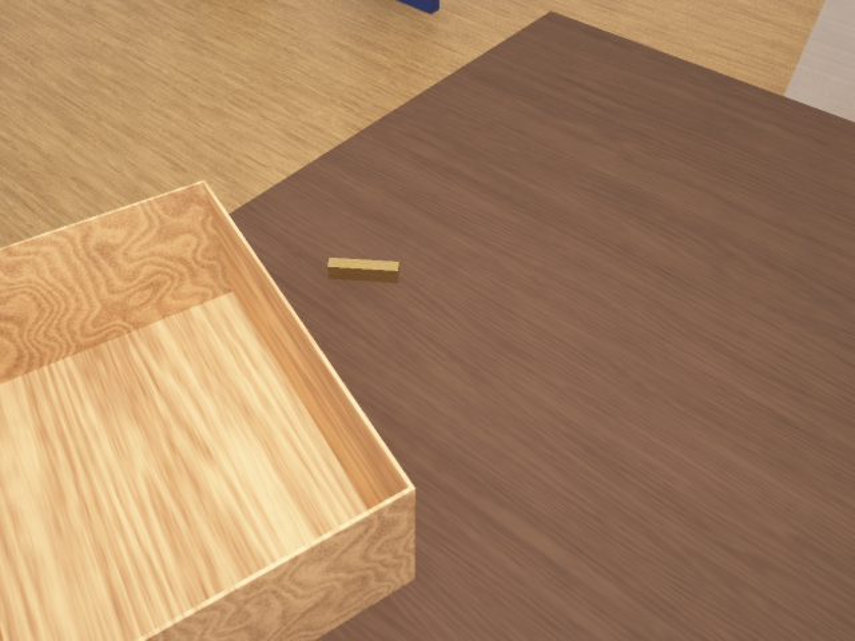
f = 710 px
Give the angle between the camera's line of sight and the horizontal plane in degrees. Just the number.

49

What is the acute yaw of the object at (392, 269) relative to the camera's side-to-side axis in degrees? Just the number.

4

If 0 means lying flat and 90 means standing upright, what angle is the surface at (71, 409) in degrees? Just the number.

0

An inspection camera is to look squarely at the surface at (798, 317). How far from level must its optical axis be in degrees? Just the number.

90

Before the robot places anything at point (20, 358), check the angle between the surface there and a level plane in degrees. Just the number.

90

